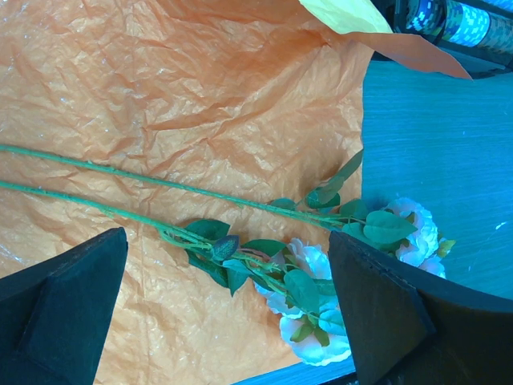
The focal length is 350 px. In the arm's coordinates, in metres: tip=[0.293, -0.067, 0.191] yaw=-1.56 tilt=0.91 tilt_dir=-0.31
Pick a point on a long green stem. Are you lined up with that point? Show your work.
Long green stem: pixel (316, 220)
Where the gripper would land if lowered vertically: (153, 209)
Offset right in the picture ~ 0.170 m
Offset up in the picture ~ -0.015 m
Picture right, in the arm's axes = (cos(yaw), sin(yaw)) = (cos(-1.56), sin(-1.56)) = (0.011, -1.000)
Picture up, in the arm's axes = (-sin(yaw), cos(yaw)) = (1.000, 0.011)
Move = offset right * picture right + offset up * picture up = 0.170 * (0.011, -1.000) + (-0.015) * (1.000, 0.011) = (-0.013, -0.170) m
New position = tip + move = (0.293, -0.067) + (-0.013, -0.170) = (0.280, -0.237) m
Length of the move = sqrt((-0.013)**2 + (-0.170)**2) = 0.170 m
Lined up (within 0.02 m)? 0.170 >= 0.02, so no
